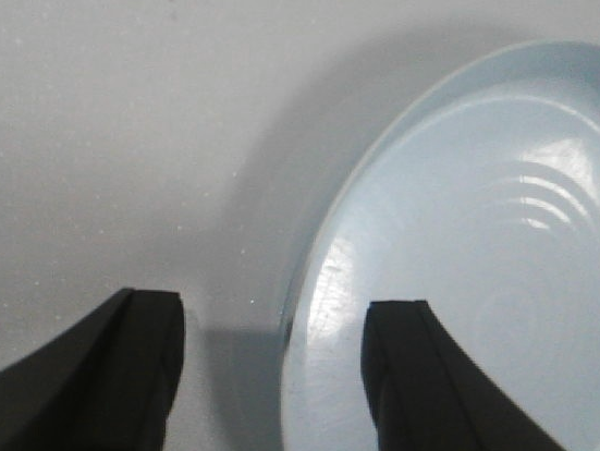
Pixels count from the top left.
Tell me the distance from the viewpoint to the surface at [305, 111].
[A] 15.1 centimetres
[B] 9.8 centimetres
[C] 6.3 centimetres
A
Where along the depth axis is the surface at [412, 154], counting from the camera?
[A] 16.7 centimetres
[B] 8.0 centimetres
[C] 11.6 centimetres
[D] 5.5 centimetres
A
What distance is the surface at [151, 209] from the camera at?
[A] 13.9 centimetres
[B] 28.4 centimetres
A
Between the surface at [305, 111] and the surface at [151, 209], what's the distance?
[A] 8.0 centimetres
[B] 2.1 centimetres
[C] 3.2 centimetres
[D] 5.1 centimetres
D
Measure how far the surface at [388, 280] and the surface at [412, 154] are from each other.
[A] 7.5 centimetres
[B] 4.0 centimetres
B
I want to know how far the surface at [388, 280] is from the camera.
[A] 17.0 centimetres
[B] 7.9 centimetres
A
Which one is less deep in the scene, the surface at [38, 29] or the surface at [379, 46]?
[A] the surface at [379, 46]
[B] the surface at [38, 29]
B
